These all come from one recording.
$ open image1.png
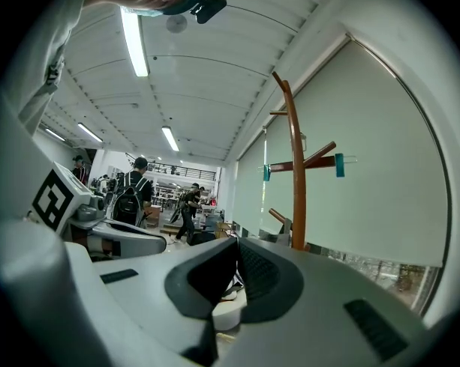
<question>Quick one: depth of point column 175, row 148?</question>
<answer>3.06 metres.</answer>
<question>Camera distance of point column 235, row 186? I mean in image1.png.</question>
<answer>3.31 metres.</answer>
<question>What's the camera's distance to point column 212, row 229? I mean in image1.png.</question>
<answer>2.68 metres.</answer>
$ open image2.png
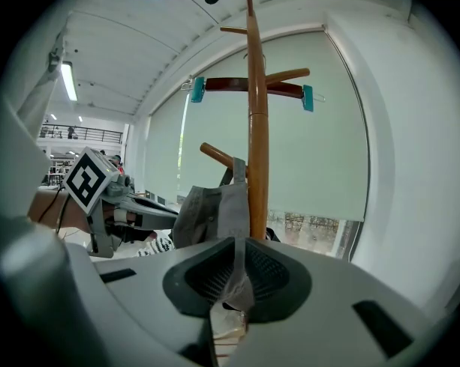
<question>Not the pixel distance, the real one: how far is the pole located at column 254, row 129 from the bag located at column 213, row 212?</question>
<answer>0.14 metres.</answer>
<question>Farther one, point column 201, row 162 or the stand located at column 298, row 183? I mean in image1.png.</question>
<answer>Point column 201, row 162.</answer>
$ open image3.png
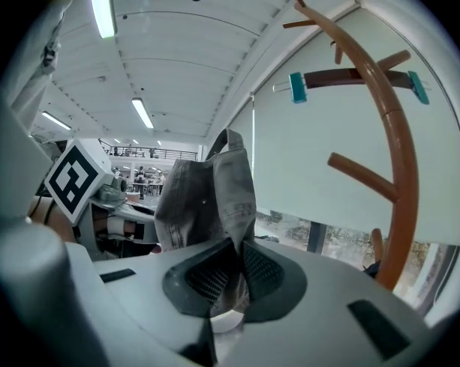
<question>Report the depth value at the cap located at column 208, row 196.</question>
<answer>0.12 metres.</answer>
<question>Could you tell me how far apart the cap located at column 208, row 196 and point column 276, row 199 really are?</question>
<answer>1.04 metres.</answer>
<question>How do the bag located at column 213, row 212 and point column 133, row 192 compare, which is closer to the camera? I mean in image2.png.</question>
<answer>The bag located at column 213, row 212.</answer>
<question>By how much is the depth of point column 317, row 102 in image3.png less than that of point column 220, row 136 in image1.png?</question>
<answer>2.23 metres.</answer>
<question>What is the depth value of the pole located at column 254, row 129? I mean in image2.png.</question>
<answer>0.15 metres.</answer>
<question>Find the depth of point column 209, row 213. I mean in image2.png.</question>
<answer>0.16 metres.</answer>
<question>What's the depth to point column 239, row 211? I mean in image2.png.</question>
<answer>0.15 metres.</answer>
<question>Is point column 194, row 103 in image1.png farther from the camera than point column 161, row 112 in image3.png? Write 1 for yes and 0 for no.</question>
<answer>0</answer>
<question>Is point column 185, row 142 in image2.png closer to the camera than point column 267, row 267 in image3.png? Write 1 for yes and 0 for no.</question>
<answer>0</answer>
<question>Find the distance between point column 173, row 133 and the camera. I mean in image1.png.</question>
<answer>2.77 metres.</answer>
